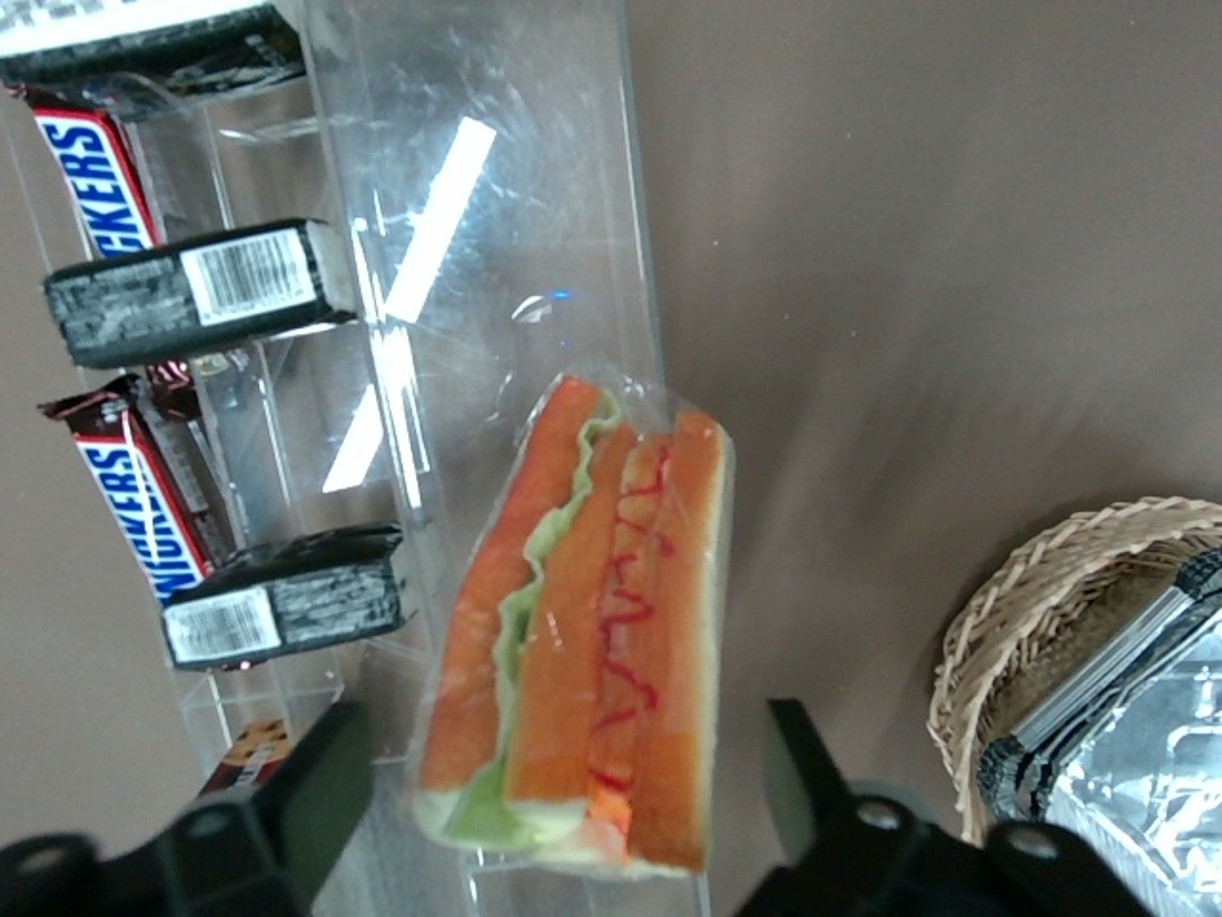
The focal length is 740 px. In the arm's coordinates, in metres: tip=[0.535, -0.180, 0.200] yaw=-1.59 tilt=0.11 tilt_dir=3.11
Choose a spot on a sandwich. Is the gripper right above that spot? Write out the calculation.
Sandwich: pixel (583, 633)
Going straight down, the gripper lands at: (573, 712)
Gap right in the image ≈ 0.004 m
Gap up in the image ≈ 0.029 m
Image right, in the arm's axes = (cos(yaw), sin(yaw)) = (cos(-1.59), sin(-1.59)) = (-0.019, -1.000)
Image up, in the arm's axes = (-sin(yaw), cos(yaw)) = (1.000, -0.019)
Move = gap right · image right + gap up · image up = 0.004 · (-0.019, -1.000) + 0.029 · (1.000, -0.019) = (0.029, -0.005) m
Target = tip + move = (0.535, -0.180) + (0.029, -0.005) = (0.564, -0.185) m
Length of the move = √(0.029² + (-0.005)²) = 0.029 m
Lined up (within 0.02 m)? 0.029 ≥ 0.02, so no
